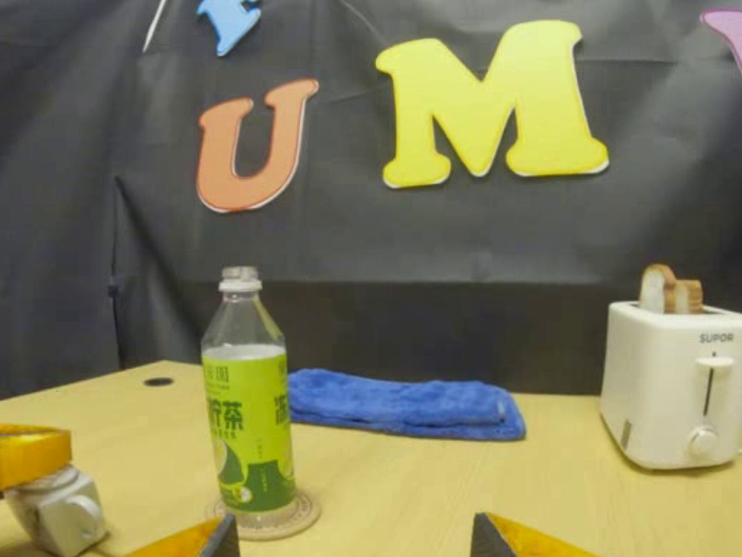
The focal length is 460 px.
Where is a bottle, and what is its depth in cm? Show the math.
Position in the image: (243, 340)
Opposite edges: (207, 405), (287, 397)
Size in pixels = √((287 − 207)² + (405 − 397)²) = 80 px
Physical size ≈ 5.6 cm
Depth = focal length × physical size / size in pixels = 460 × 5.6 / 80 = 32.2 cm
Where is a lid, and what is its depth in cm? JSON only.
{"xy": [243, 276], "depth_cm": 31.6}
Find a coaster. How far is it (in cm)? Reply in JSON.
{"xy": [280, 527], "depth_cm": 31.5}
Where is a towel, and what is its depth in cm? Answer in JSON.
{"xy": [402, 408], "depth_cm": 54.4}
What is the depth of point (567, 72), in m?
0.544
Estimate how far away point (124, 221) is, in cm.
113.5
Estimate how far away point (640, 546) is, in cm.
24.1
